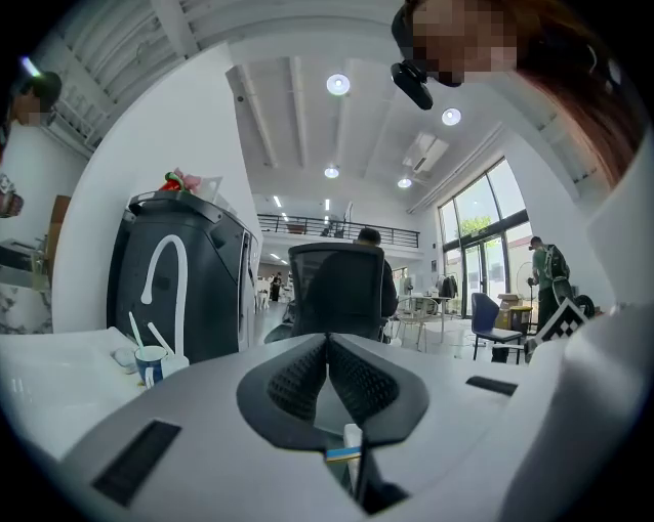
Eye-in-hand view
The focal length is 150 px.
Say which is more distant from the camera: the point at (366, 118) or the point at (451, 216). the point at (451, 216)
Please tell me the depth of the point at (329, 268) as seen from the camera. 0.74 meters
which is nearer, the point at (232, 147) or the point at (376, 247) the point at (376, 247)
Camera-wise, the point at (384, 145) or the point at (228, 141), which is closer? the point at (228, 141)
how far is the point at (366, 118) from the point at (329, 268) in real life 5.82 meters
